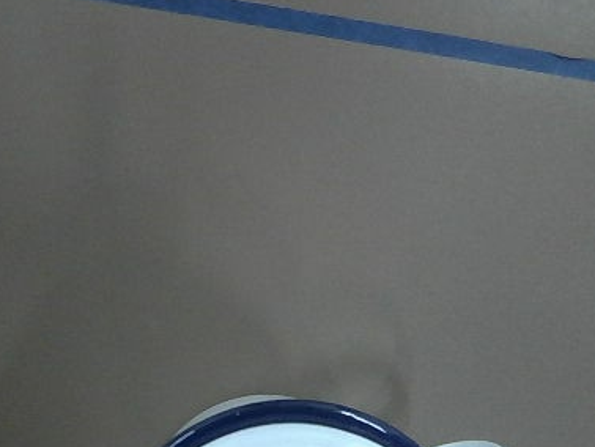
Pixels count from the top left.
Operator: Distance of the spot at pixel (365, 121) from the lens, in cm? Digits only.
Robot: 32
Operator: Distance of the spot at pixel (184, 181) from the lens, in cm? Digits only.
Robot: 31
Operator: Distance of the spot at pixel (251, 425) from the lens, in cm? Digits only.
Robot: 19
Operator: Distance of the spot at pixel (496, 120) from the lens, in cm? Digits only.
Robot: 33
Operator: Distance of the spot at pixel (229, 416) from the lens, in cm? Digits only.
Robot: 20
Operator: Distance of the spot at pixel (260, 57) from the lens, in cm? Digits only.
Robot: 32
